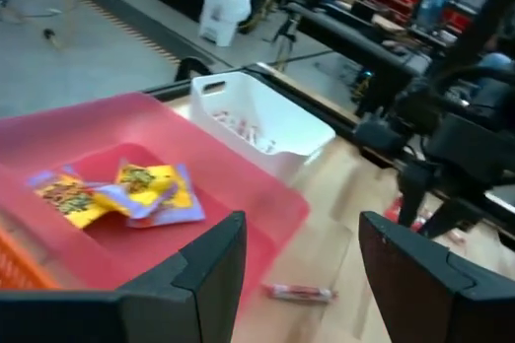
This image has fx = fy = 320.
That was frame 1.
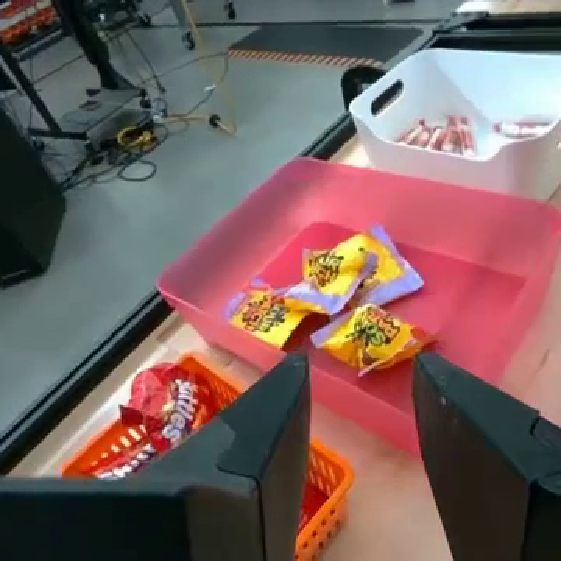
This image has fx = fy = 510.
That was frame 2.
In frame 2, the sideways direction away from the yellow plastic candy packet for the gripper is left.
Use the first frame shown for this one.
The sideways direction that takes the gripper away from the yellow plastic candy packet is right.
